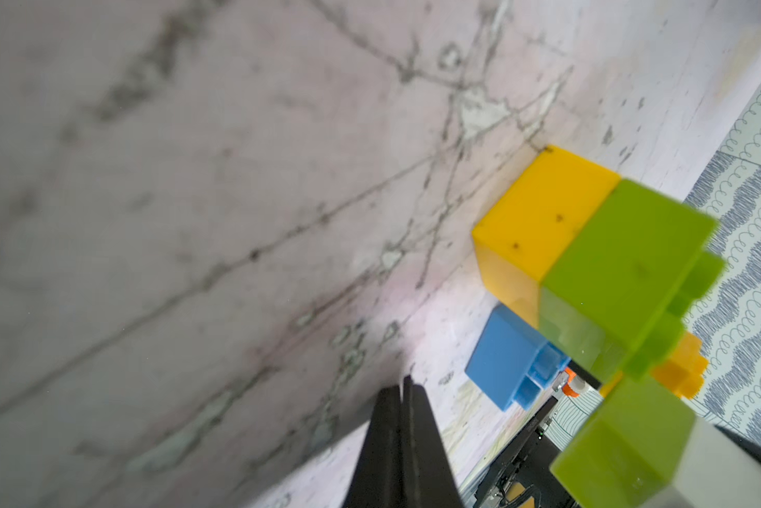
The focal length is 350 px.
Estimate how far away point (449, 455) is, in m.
0.198
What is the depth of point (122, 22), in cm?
2.7
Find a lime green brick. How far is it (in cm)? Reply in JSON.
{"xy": [619, 461], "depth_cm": 9.6}
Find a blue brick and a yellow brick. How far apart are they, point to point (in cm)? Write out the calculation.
Blue brick: pixel (515, 364), depth ≈ 11.9 cm
Yellow brick: pixel (532, 223), depth ≈ 8.0 cm
Gap across the image ≈ 4.7 cm
Depth gap = 11.9 − 8.0 = 3.9 cm
Distance = √(gap across the image² + depth gap²) = √(4.7² + 3.9²) = 6.1 cm
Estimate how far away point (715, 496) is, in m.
0.087
